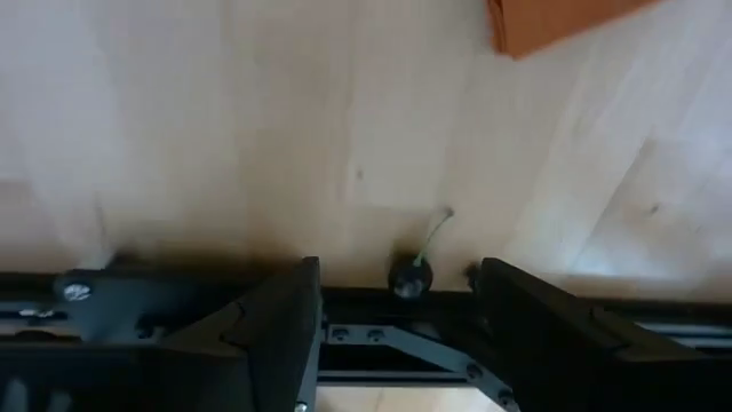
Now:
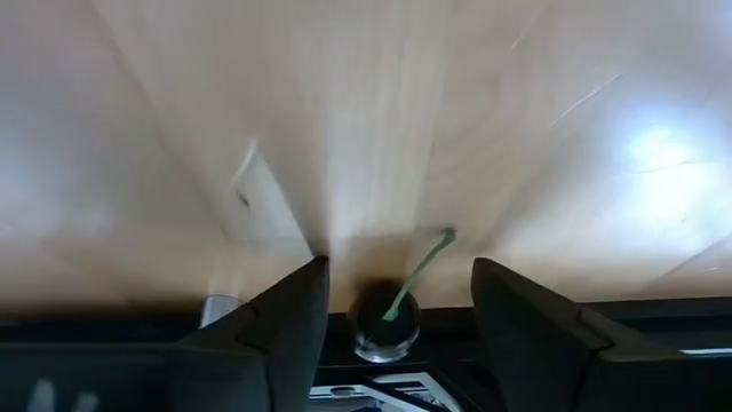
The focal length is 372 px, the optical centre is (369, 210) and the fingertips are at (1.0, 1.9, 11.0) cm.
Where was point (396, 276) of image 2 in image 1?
[418, 242]
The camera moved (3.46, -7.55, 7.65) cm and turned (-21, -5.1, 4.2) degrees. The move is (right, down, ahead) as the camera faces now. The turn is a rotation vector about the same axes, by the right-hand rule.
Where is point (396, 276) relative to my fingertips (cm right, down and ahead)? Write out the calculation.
Match in image 1: (418, 242)
Lens distortion: small
With the camera's turn undone = (418, 242) rotated by (21, 5.1, -4.2) degrees = (452, 97)
Disparity in y = 97 - 276 = -179 px
Pixels from centre = 97 - 210 = -113 px
Depth = (focal length · move down - pixels from centre · move ahead) / disparity = (372 · (-7.55) - (-113) · 7.65) / (-179) = (-2808.6 - (-864.45)) / (-179) = -1944.15 / (-179) = 10.9 cm
Right of the camera = (x - centre x) · depth / focal length = (396 - 369) · 10.9 / 372 = 0.8 cm
Down from the camera = (y - centre y) · depth / focal length = (276 - 210) · 10.9 / 372 = 1.9 cm
Offset = (right, down, depth) - fingertips = (0.8, 1.9, 10.9) - (1.0, 1.9, 11.0) = (-0.2, 0.0, -0.1) cm
Between the fingers? yes
